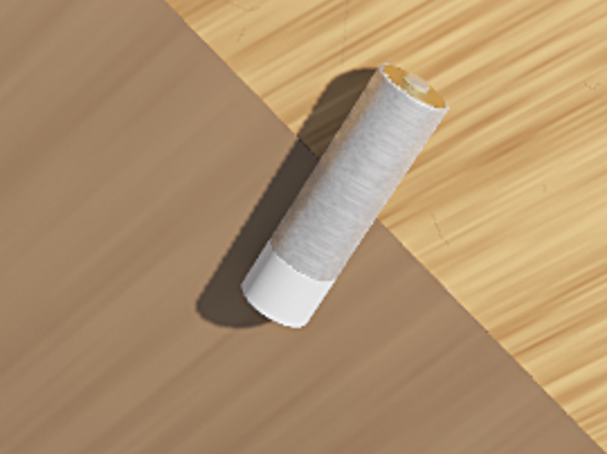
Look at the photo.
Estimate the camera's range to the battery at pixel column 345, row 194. About 24.5 cm
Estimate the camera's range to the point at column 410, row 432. About 28.3 cm
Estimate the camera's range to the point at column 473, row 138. About 25.6 cm
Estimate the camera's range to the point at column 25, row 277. About 26.7 cm
